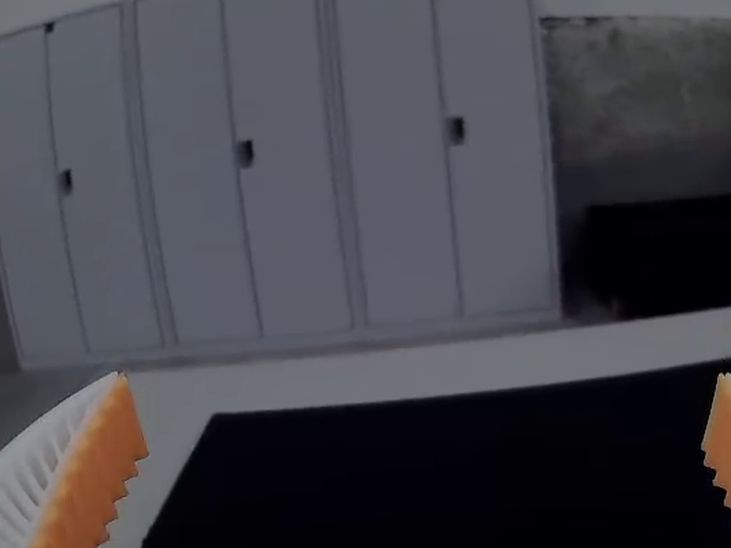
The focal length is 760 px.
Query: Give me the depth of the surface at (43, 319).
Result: 357 centimetres
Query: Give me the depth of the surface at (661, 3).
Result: 343 centimetres
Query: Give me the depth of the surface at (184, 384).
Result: 108 centimetres
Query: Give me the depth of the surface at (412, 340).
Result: 352 centimetres
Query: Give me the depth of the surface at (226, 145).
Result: 336 centimetres
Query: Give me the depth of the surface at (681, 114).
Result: 360 centimetres
